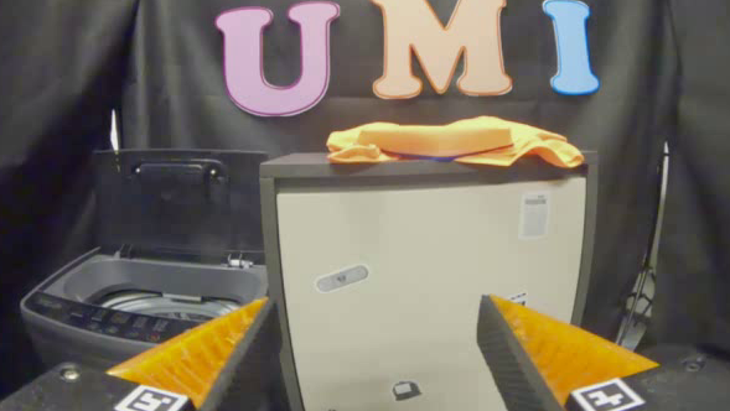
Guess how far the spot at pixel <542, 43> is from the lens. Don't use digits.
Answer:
eight hundred fifty-three millimetres
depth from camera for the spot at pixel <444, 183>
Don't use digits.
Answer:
four hundred ten millimetres
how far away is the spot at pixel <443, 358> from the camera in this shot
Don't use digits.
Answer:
four hundred seventy-four millimetres
